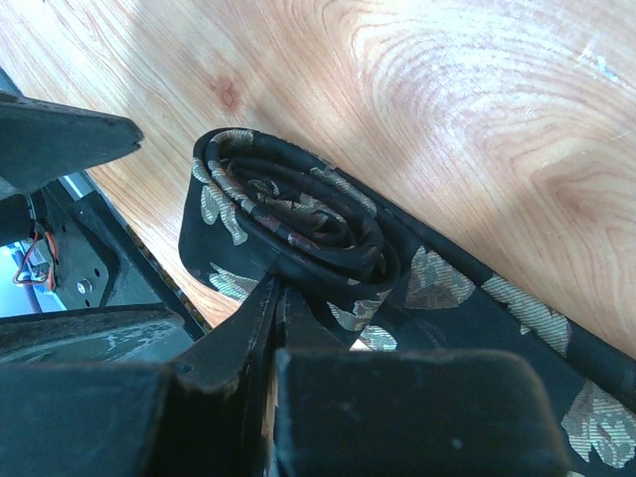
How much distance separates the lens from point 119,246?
262mm

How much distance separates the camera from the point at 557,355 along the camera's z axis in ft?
0.41

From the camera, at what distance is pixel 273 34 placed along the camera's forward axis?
0.494ft

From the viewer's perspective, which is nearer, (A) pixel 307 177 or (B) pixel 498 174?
(B) pixel 498 174

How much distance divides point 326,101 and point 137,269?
0.567 ft

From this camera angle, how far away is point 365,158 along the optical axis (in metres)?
0.15

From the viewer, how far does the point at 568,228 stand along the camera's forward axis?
0.395 feet

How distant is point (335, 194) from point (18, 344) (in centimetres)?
10.1

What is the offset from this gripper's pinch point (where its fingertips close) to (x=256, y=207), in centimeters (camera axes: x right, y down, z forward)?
(-0.5, -2.7, -2.2)

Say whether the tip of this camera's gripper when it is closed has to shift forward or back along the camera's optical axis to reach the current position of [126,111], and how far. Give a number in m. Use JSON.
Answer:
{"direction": "forward", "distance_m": 0.063}

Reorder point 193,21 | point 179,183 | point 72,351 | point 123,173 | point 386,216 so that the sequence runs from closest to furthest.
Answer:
point 72,351 < point 386,216 < point 193,21 < point 179,183 < point 123,173

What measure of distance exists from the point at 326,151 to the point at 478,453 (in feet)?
0.44

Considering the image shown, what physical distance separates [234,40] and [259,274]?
0.09 meters

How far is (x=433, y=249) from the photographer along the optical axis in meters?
0.14

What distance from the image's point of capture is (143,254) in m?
0.27

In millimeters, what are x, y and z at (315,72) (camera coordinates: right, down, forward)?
(-1, -57, 146)

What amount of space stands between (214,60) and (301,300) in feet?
0.35

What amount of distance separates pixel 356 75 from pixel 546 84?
55mm

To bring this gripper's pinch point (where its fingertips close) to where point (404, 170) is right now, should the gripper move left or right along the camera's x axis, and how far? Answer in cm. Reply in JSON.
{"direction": "right", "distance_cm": 4.2}

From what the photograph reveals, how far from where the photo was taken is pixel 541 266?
12.8 cm

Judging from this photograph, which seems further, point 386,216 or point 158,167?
point 158,167

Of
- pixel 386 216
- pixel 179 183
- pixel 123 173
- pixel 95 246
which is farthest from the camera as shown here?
pixel 95 246

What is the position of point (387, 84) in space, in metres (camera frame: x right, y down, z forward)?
(0.021, -0.048, 0.134)

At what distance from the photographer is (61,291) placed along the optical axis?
12.49 inches

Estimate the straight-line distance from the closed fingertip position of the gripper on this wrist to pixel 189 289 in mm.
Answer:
103

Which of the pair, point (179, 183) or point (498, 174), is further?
point (179, 183)

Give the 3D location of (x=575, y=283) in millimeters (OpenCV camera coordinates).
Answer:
(73, 13, 124)
